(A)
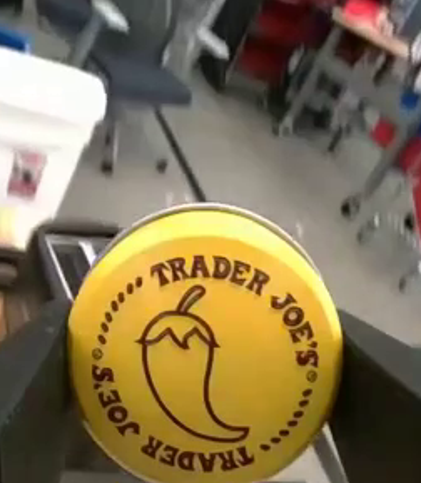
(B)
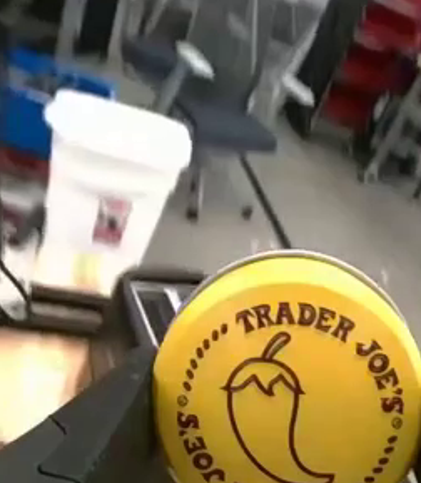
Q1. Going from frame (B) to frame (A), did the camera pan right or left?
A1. right

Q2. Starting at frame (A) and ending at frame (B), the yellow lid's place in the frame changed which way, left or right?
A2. right

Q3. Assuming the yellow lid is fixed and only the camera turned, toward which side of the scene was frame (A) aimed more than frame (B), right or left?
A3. right

